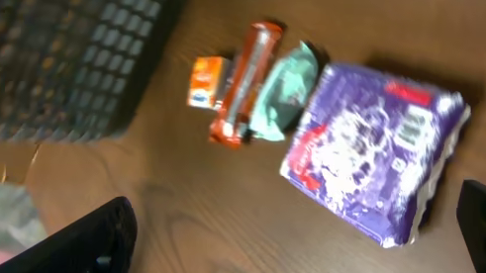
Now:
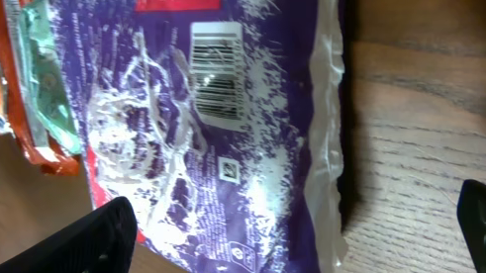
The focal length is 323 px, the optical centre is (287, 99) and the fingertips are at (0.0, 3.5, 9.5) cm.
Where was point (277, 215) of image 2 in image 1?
[410, 191]
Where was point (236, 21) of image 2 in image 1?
[431, 113]
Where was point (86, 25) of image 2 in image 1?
[348, 84]
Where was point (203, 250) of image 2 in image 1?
[359, 198]
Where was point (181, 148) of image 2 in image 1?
[378, 148]
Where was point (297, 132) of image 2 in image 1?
[433, 162]
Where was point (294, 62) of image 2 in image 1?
[444, 136]
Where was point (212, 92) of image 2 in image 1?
[408, 132]
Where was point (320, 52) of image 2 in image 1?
[449, 139]
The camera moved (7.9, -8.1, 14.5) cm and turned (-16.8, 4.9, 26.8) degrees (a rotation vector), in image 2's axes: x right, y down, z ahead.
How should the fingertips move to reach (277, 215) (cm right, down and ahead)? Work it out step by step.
In image 1: (410, 191)
Lens distortion: small
Corrected for the turn = (410, 191) rotated by (16.8, -4.9, -26.8) degrees = (384, 40)
Shift in y = 40 − 215 = -175 px
Pixels from centre = 40 − 99 = -59 px
Depth = (focal length × move down − pixels from centre × move ahead) / shift = (323 × (-8.1) − (-59) × 14.5) / (-175) = (-2616.3 − (-855.5)) / (-175) = -1760.8 / (-175) = 10.1 cm
Right of the camera = (x − centre x) × depth / focal length = (277 − 287) × 10.1 / 323 = -0.3 cm
Down from the camera = (y − centre y) × depth / focal length = (215 − 99) × 10.1 / 323 = 3.6 cm
From the fingertips = (right, down, depth) − fingertips = (-0.3, 3.6, 10.1) − (0.0, 3.5, 9.5) = (-0.3, 0.1, 0.6) cm
Between the fingers? yes
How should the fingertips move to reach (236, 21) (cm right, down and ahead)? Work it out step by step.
In image 1: (431, 113)
Lens distortion: small
Corrected for the turn = (431, 113) rotated by (16.8, -4.9, -26.8) degrees = (376, -42)
Shift in x = 376 − 236 = 140 px
Pixels from centre = 376 − 287 = 89 px
Depth = (focal length × move right − pixels from centre × move ahead) / shift = (323 × 7.9 − 89 × 14.5) / 140 = (2551.7 − 1290.5) / 140 = 1261.2 / 140 = 9.0 cm
Right of the camera = (x − centre x) × depth / focal length = (236 − 287) × 9.0 / 323 = -1.4 cm
Down from the camera = (y − centre y) × depth / focal length = (21 − 99) × 9.0 / 323 = -2.2 cm
From the fingertips = (right, down, depth) − fingertips = (-1.4, -2.2, 9.0) − (0.0, 3.5, 9.5) = (-1.4, -5.7, -0.5) cm
Between the fingers? no
